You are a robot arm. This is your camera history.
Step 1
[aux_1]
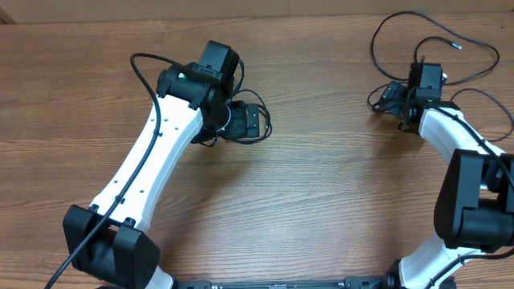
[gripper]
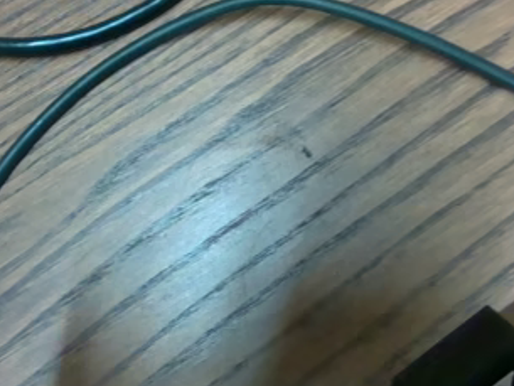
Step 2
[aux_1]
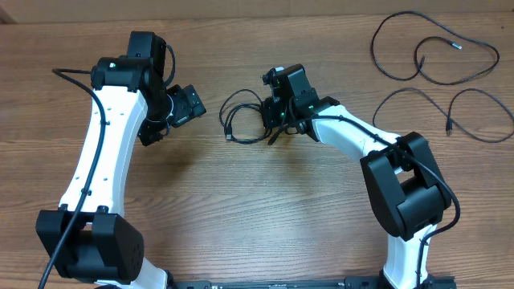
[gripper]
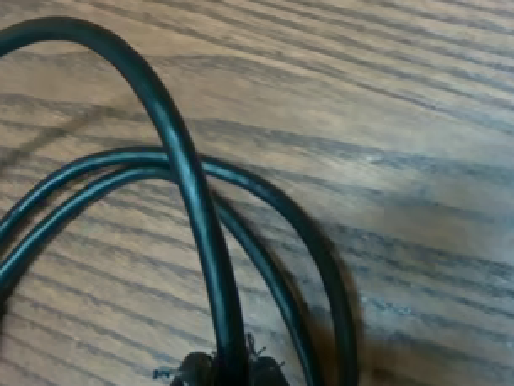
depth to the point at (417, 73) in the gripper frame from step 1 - 15 centimeters.
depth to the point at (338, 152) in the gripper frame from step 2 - 14 centimeters.
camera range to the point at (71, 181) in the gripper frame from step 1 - 15 centimeters.
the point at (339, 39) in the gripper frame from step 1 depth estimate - 15 centimeters.
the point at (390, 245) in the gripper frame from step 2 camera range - 14 centimeters.
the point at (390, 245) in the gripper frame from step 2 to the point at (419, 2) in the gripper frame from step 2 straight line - 6 centimeters.
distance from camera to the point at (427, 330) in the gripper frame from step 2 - 13 centimeters.
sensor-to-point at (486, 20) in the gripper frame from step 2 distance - 14 centimeters.
